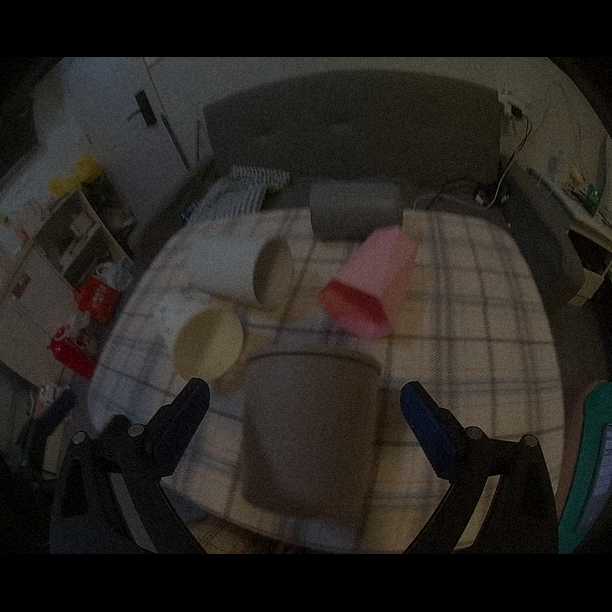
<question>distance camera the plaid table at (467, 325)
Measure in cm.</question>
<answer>Maybe 18.6 centimetres.</answer>
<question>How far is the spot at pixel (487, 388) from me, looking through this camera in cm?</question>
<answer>The spot at pixel (487, 388) sits about 14.9 centimetres away.</answer>
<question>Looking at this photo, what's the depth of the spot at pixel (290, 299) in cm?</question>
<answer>The camera is 24.3 centimetres from the spot at pixel (290, 299).</answer>
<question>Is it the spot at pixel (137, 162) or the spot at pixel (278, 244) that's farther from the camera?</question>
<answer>The spot at pixel (137, 162) is further away.</answer>
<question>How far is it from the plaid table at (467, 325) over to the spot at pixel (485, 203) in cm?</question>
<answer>Straight line: 71.4 centimetres.</answer>
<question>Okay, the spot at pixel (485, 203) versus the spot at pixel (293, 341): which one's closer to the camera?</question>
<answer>Closer: the spot at pixel (293, 341)</answer>
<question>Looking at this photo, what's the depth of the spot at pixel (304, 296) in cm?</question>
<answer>It's roughly 24.1 centimetres from the lens.</answer>
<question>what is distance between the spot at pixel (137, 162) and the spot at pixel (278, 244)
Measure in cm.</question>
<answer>roughly 161.8 centimetres</answer>
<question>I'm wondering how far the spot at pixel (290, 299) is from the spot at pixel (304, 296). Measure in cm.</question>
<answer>1.4 centimetres</answer>
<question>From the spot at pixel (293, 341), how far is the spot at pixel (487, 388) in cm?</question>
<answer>That's roughly 18.2 centimetres.</answer>
